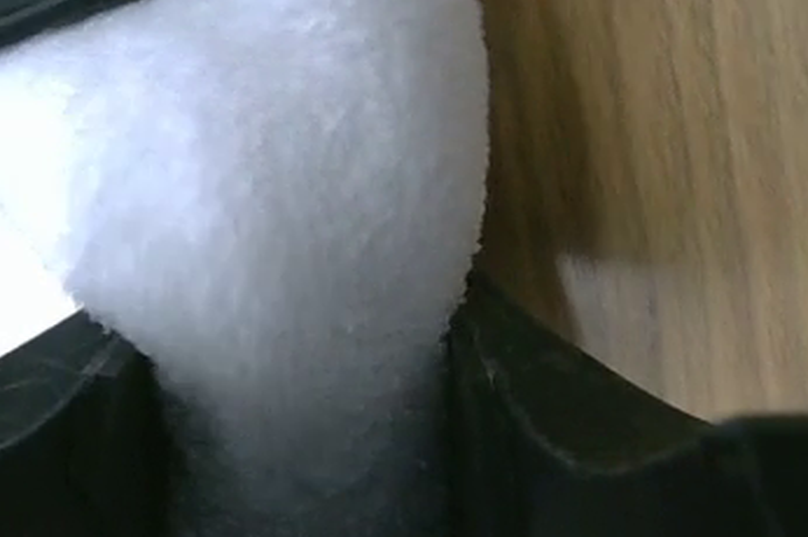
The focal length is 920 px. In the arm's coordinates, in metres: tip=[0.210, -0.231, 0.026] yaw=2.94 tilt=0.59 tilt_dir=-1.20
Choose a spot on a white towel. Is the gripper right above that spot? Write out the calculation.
White towel: at (234, 166)
Going straight down, the gripper lands at: (347, 212)
Offset right in the picture ≈ 0.006 m, ignoring height (the point only appears left of the landing spot because of the viewpoint)
Offset up in the picture ≈ 0.032 m
Picture right, in the arm's axes = (cos(yaw), sin(yaw)) = (cos(2.94), sin(2.94)) = (-0.980, 0.200)
Picture up, in the arm's axes = (-sin(yaw), cos(yaw)) = (-0.200, -0.980)
Move = offset right · picture right + offset up · picture up = 0.006 · (-0.980, 0.200) + 0.032 · (-0.200, -0.980) = (-0.012, -0.030) m
Target = tip + move = (0.210, -0.231) + (-0.012, -0.030) = (0.198, -0.261) m
Distance to move = √((-0.012)² + (-0.030)²) = 0.032 m
Lined up (within 0.02 m)? 0.032 ≥ 0.02, so no
